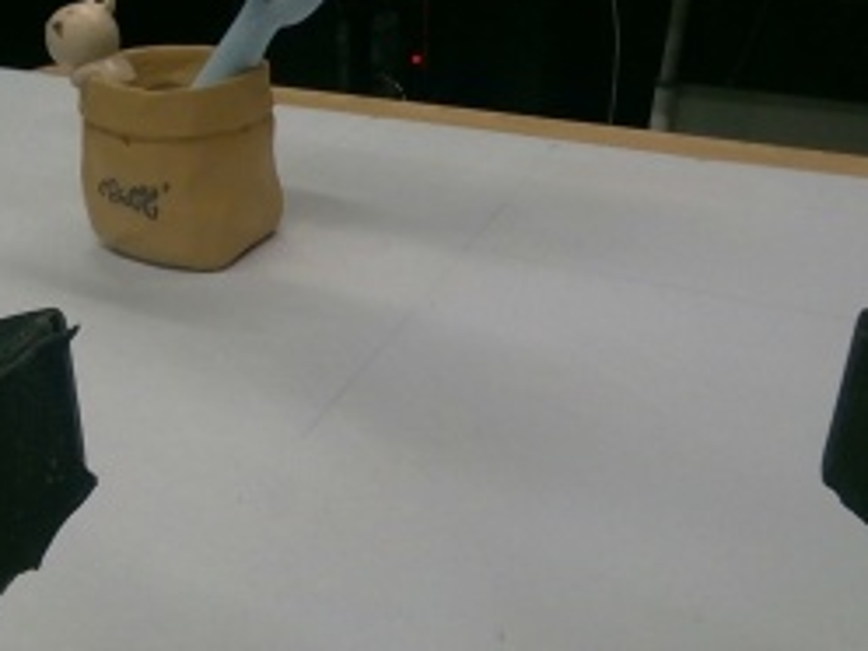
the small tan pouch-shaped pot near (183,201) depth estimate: 0.300 m
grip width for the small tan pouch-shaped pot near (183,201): 0.077 m
